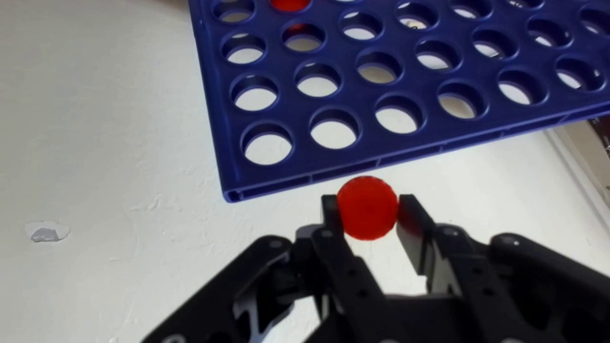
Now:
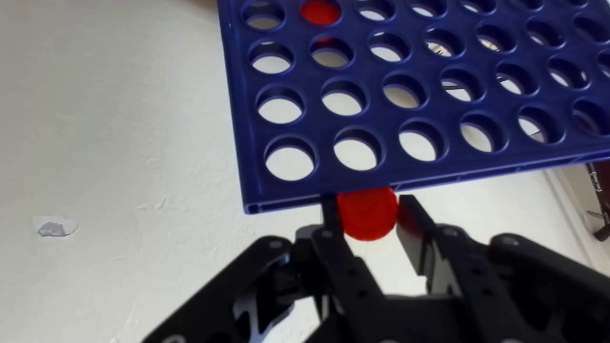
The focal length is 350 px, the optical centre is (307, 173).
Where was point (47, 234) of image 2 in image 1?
[40, 239]
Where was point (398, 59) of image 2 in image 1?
[371, 36]
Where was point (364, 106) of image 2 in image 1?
[339, 86]
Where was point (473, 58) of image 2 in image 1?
[448, 28]
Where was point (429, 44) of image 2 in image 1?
[402, 19]
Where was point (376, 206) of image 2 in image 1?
moved
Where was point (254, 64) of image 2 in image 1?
[229, 57]
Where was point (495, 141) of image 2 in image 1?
[477, 108]
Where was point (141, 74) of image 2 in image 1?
[127, 80]
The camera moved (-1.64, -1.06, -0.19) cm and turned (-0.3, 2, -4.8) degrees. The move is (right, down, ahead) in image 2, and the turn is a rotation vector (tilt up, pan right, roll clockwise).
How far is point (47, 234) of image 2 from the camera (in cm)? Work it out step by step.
Match in image 1: (40, 239)
Lens distortion: small
With the camera's turn undone = (40, 239) rotated by (0.3, -2, 4.8) degrees = (16, 215)
Parallax in x = 16 − 47 = -31 px
Pixels from centre = 16 − 307 = -291 px
Depth = (focal length × move right − pixels from centre × move ahead) ÷ parallax = (350 × (-1.64) − (-291) × (-0.19)) ÷ (-31) = (-574 − 55.29) ÷ (-31) = -629.29 ÷ (-31) = 20.3 cm
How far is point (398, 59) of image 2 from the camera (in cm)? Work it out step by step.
Match in image 1: (371, 36)
Lens distortion: small
With the camera's turn undone = (371, 36) rotated by (0.3, -2, 4.8) degrees = (370, 40)
Parallax in x = 370 − 398 = -28 px
Pixels from centre = 370 − 307 = 63 px
Depth = (focal length × move right − pixels from centre × move ahead) ÷ parallax = (350 × (-1.64) − 63 × (-0.19)) ÷ (-28) = (-574 − (-11.97)) ÷ (-28) = -562.03 ÷ (-28) = 20.1 cm
